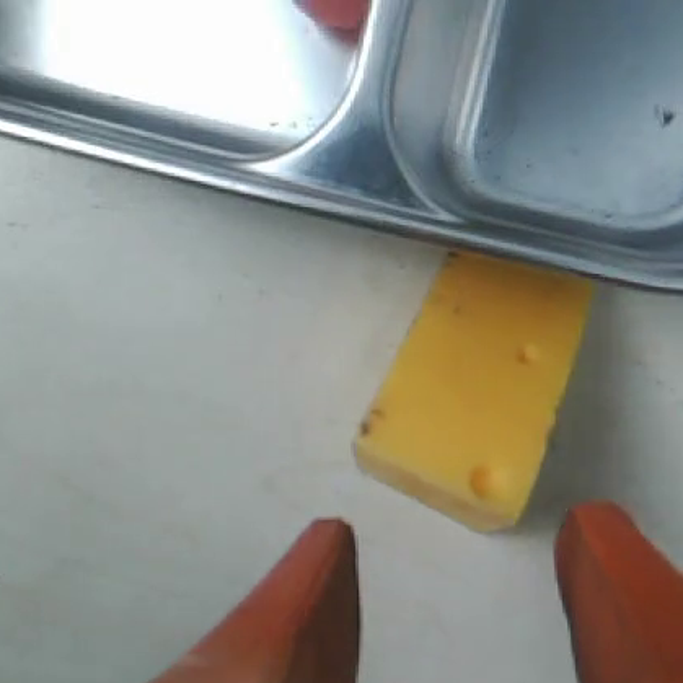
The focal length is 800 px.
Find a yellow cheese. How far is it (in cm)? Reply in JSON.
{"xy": [458, 423], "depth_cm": 15.2}
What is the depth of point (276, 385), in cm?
19.3
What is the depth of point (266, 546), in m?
0.20
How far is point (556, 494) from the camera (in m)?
0.19
